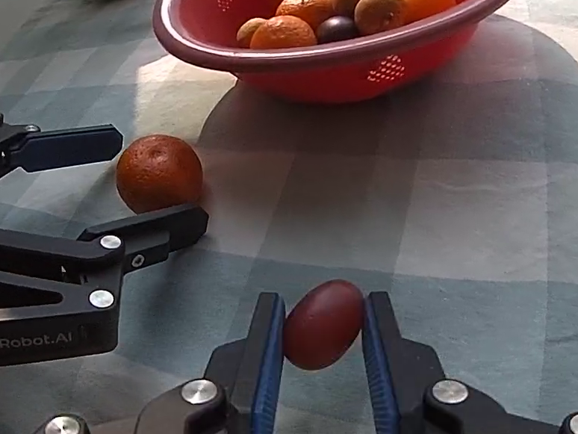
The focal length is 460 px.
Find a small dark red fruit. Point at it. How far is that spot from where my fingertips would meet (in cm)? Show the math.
Where the fingertips would meet: at (325, 315), depth ≈ 12.9 cm
Small dark red fruit: at (323, 324), depth ≈ 11.6 cm
Ahead = object depth - fingertip depth = 11.6 - 12.9 = -1.3 cm
Right of the fingertips ≈ -0.1 cm
Down from the fingertips ≈ -0.1 cm
Straight-line distance = sqrt(ahead^2 + right^2 + down^2) = sqrt((-1.3)^2 + (-0.1)^2 + (-0.1)^2) = 1.3 cm
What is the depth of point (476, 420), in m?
0.070
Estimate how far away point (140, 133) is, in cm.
23.9
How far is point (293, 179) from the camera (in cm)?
19.4
